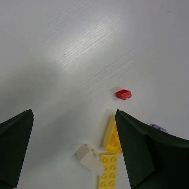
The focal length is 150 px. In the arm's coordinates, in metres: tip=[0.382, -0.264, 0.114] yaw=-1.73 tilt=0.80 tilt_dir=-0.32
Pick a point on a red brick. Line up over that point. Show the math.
Red brick: at (123, 94)
Going straight down, the gripper lands at: (65, 100)
Gap right in the image ≈ 0.090 m
Gap up in the image ≈ 0.010 m
Image right, in the arm's axes = (cos(yaw), sin(yaw)) = (cos(-1.73), sin(-1.73)) = (-0.159, -0.987)
Image up, in the arm's axes = (-sin(yaw), cos(yaw)) = (0.987, -0.159)
Move = gap right × image right + gap up × image up = 0.090 × (-0.159, -0.987) + 0.010 × (0.987, -0.159) = (-0.004, -0.090) m
Target = tip + move = (0.382, -0.264) + (-0.004, -0.090) = (0.378, -0.354) m
Distance to move = √((-0.004)² + (-0.090)²) = 0.090 m
Lined up before moving (within 0.02 m)? 0.090 ≥ 0.02, so no
